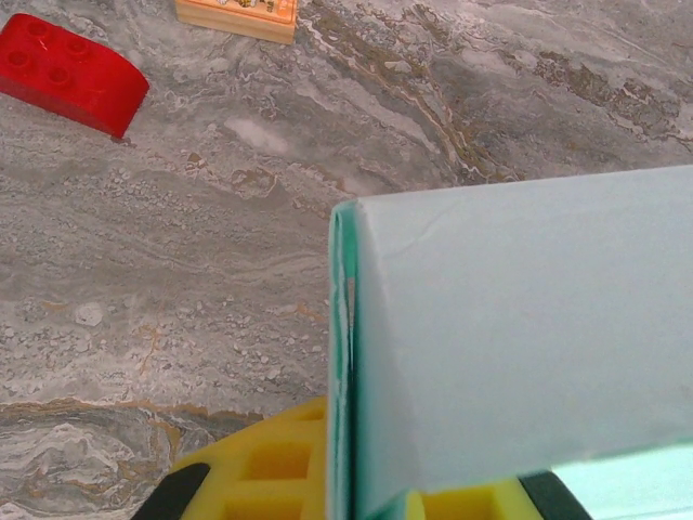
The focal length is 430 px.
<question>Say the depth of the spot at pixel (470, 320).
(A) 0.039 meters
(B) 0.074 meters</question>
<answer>B</answer>
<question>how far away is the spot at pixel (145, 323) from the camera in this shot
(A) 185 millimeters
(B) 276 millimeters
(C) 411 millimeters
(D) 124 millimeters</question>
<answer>A</answer>
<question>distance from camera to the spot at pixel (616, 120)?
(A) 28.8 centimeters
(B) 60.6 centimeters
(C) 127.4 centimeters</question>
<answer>A</answer>
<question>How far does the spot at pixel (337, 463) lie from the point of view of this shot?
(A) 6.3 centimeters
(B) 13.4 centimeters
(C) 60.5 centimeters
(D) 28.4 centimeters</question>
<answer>A</answer>
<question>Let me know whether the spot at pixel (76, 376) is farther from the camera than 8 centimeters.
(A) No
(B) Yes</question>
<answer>B</answer>
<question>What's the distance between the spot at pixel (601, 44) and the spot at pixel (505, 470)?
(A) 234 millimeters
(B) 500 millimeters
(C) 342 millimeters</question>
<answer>C</answer>
